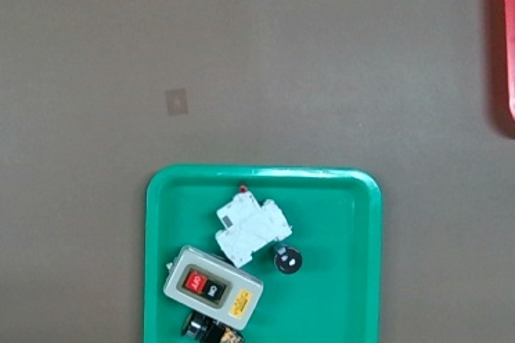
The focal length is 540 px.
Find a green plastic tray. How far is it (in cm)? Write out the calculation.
Position in the image: (313, 329)
Edge pixels: (145, 308), (377, 314)
Size in pixels = sqrt((377 - 145)^2 + (314 - 308)^2) = 232 px
Actual size ≈ 26.1 cm
Distance from the camera = focal length * actual size / size in pixels = 540 * 26.1 / 232 = 60.8 cm
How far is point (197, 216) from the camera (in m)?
0.618
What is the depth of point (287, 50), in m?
0.616
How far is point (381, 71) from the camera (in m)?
0.617
